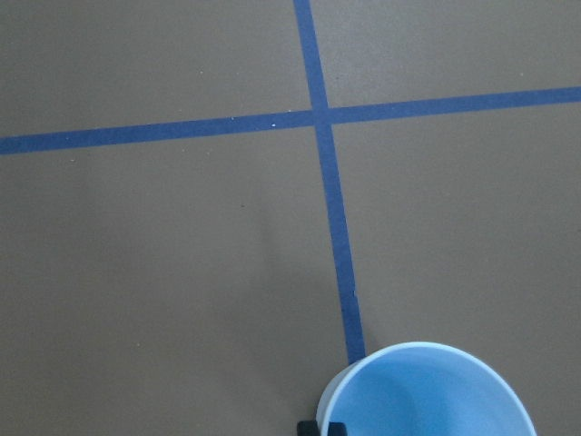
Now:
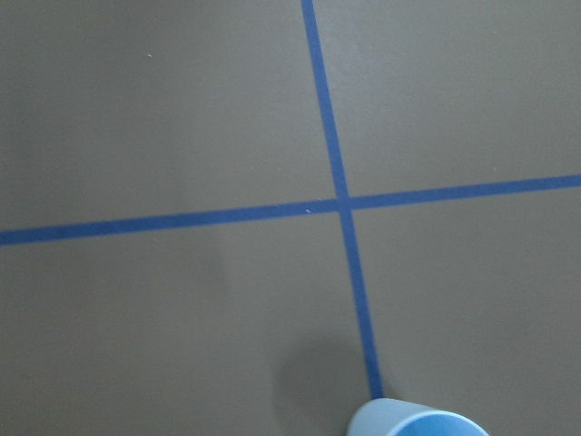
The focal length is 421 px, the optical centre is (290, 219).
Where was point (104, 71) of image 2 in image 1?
out of view
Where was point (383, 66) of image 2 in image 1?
out of view
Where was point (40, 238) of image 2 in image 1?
out of view
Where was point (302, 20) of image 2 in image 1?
out of view
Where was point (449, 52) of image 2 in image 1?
out of view
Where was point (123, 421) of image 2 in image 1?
out of view
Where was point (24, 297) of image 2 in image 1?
out of view
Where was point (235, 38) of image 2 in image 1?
out of view
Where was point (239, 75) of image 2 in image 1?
out of view
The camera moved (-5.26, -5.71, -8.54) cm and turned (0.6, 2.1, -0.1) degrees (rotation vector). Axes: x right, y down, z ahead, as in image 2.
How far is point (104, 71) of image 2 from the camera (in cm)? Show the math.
In image 1: out of view, so can't triangulate
Depth ≈ 32.8 cm
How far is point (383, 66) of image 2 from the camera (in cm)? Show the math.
In image 1: out of view, so can't triangulate
Depth ≈ 35.9 cm
